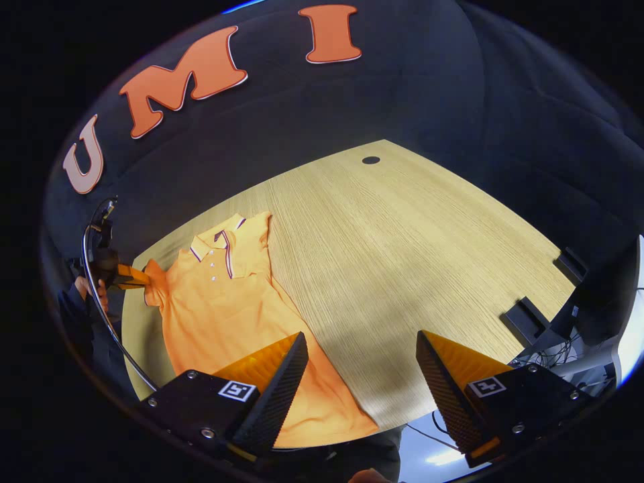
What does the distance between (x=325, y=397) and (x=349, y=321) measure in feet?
0.42

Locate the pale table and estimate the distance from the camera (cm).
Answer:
(394, 241), 35.5 cm

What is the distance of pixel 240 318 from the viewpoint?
12.90 inches

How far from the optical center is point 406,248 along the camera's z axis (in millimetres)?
338

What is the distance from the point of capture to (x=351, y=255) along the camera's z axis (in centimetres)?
36.3

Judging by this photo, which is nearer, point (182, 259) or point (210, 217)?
point (182, 259)

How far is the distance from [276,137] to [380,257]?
1.598 ft

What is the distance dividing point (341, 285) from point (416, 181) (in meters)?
0.34

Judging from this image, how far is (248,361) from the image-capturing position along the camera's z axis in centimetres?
10.2

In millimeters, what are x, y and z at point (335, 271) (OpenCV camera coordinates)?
(21, 56, 350)

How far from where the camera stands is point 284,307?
32.1cm

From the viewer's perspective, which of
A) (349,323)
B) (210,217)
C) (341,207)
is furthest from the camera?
(210,217)

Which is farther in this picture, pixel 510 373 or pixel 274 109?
pixel 274 109

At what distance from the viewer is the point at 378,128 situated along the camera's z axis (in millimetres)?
613

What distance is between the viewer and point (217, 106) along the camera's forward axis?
0.41 meters

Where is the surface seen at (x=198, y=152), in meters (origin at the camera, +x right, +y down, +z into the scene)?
(-0.365, -0.285, 0.495)

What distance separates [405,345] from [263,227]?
38.7 centimetres

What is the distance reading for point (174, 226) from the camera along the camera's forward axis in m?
0.66
